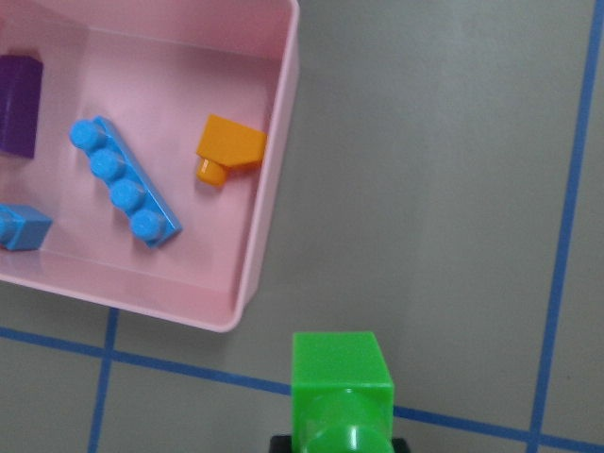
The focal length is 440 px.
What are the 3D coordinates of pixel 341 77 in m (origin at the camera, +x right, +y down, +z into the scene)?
(0.035, -0.136, 0.403)

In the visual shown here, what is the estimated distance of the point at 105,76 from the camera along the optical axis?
1.385 ft

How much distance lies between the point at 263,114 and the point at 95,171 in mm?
157

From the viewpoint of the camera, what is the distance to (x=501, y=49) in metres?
0.39

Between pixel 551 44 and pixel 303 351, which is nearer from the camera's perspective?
pixel 303 351

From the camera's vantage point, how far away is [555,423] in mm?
379

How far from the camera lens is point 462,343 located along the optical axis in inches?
15.22

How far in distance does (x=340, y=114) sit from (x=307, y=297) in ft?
0.56

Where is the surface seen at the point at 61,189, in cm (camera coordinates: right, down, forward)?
(-23.4, -3.5, 42.2)

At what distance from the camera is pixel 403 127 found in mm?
397

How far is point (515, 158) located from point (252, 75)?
0.25 meters

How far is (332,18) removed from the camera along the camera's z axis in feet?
1.33

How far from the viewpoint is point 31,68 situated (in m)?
0.41

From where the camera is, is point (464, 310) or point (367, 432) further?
point (464, 310)

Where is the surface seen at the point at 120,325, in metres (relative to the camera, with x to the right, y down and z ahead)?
(-0.173, 0.095, 0.412)

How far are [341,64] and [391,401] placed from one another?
337 mm

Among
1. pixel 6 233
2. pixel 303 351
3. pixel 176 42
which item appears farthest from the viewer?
pixel 176 42

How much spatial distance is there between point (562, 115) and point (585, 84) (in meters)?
0.03

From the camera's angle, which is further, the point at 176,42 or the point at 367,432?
the point at 176,42

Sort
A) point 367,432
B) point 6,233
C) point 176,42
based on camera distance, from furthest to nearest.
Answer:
point 176,42
point 6,233
point 367,432

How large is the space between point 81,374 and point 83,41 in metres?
0.32

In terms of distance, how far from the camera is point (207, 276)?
40.7cm

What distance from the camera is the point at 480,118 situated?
39.2 centimetres
